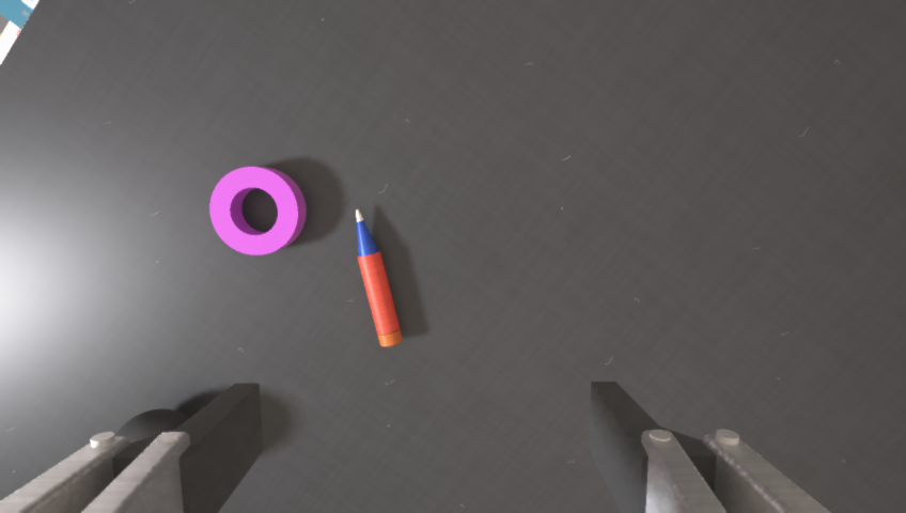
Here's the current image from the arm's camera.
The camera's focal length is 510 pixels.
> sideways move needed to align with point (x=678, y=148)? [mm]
right 162 millimetres
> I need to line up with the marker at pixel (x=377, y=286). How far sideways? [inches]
left 1.8 inches
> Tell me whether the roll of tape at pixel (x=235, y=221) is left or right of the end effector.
left
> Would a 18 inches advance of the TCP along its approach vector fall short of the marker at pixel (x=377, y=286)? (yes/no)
no
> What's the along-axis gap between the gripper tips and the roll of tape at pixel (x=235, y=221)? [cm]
19.6 centimetres
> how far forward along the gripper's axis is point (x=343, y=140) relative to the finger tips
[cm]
21.1 centimetres
